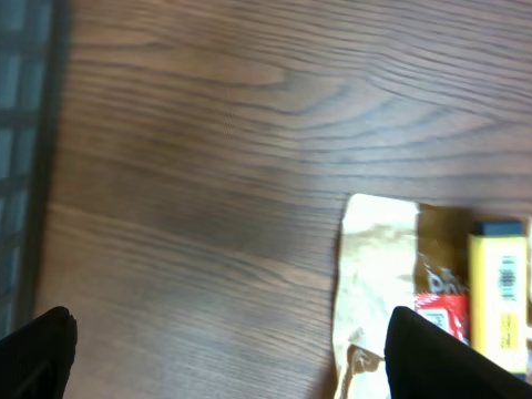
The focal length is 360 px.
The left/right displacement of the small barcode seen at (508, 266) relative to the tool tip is 6.0 inches right.
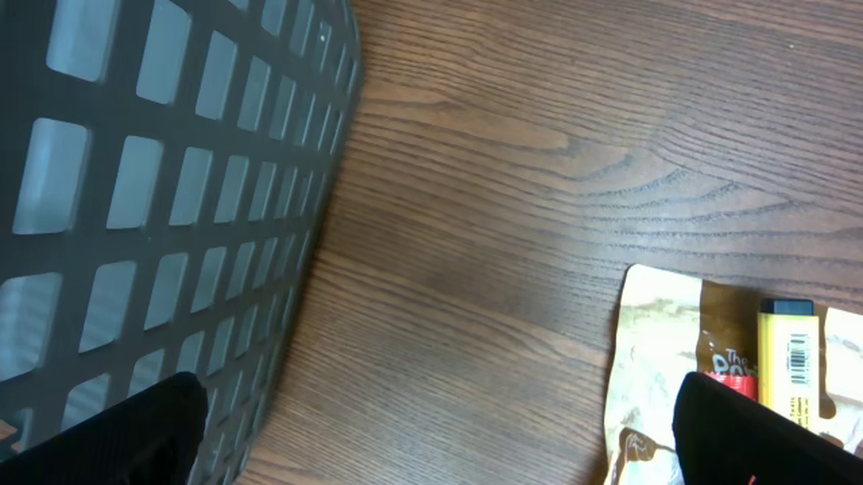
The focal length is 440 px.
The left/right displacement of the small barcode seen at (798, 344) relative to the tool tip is 7.3 inches right.
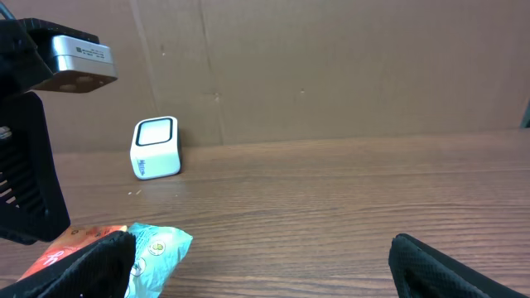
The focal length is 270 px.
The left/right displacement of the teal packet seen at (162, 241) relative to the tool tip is 3.1 inches left.
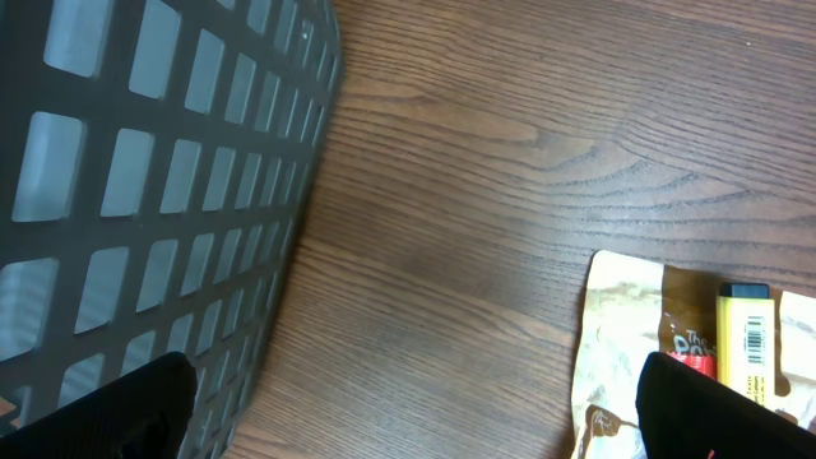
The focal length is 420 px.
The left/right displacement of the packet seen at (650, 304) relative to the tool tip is 5.9 inches right.
